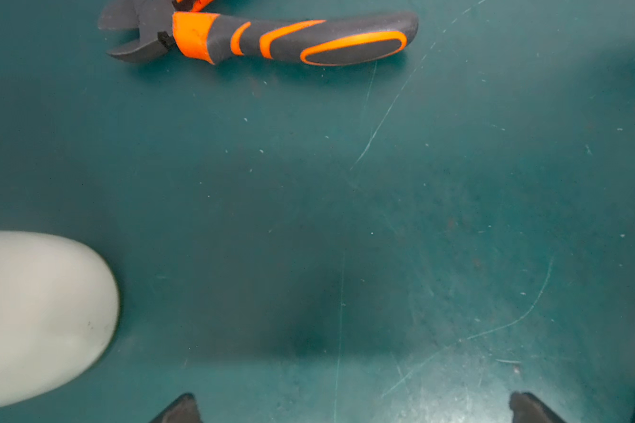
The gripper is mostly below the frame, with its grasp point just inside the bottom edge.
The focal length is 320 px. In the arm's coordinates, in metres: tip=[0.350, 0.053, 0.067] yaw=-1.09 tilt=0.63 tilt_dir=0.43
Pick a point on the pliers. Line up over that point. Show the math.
Pliers: at (209, 36)
Going straight down, the gripper lands at: (347, 371)
Error right in the picture ≈ -0.066 m
Error up in the picture ≈ 0.146 m
Picture right, in the arm's axes = (cos(yaw), sin(yaw)) = (cos(-1.09), sin(-1.09)) = (0.462, -0.887)
Picture up, in the arm's axes = (-sin(yaw), cos(yaw)) = (0.887, 0.462)
Move = error right * picture right + error up * picture up = -0.066 * (0.462, -0.887) + 0.146 * (0.887, 0.462) = (0.099, 0.126) m
Target = tip + move = (0.350, 0.053) + (0.099, 0.126) = (0.449, 0.179) m
Distance to move = sqrt(0.099^2 + 0.126^2) = 0.160 m
Lined up before moving (within 0.02 m)? 0.160 >= 0.02, so no
